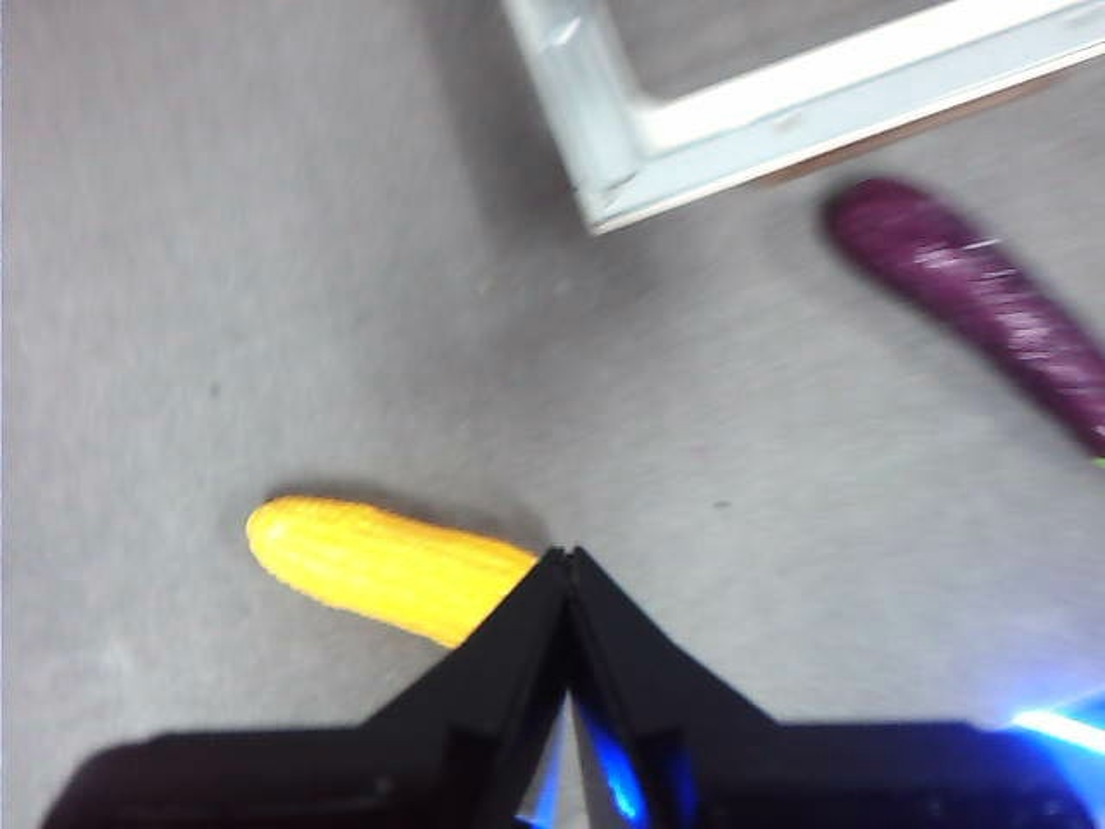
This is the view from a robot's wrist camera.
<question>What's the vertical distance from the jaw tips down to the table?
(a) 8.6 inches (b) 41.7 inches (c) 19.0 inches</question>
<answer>a</answer>
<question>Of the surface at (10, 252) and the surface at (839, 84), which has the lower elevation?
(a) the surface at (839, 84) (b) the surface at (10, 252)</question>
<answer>b</answer>
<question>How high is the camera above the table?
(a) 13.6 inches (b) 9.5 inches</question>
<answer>a</answer>
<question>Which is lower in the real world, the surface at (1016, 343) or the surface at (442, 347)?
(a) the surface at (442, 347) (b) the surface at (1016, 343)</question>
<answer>a</answer>
